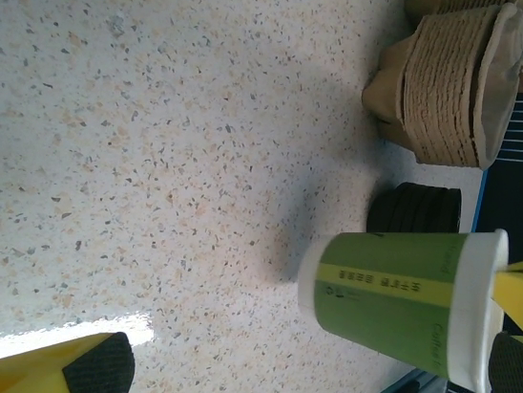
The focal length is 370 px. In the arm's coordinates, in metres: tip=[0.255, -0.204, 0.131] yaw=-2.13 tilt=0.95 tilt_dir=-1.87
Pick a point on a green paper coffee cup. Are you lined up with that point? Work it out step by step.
Green paper coffee cup: at (407, 295)
Where the gripper would land if lowered straight down: (94, 250)
Error right in the picture ≈ 0.098 m
Error up in the picture ≈ -0.029 m
Picture right, in the arm's axes = (cos(yaw), sin(yaw)) = (cos(-2.13), sin(-2.13)) = (-0.531, -0.848)
Picture up, in the arm's axes = (-sin(yaw), cos(yaw)) = (0.848, -0.531)
Move = error right × picture right + error up × picture up = 0.098 × (-0.531, -0.848) + (-0.029) × (0.848, -0.531) = (-0.077, -0.068) m
New position = tip + move = (0.255, -0.204) + (-0.077, -0.068) = (0.178, -0.272) m
Length of the move = √((-0.077)² + (-0.068)²) = 0.103 m
Lined up (within 0.02 m)? 0.103 ≥ 0.02, so no
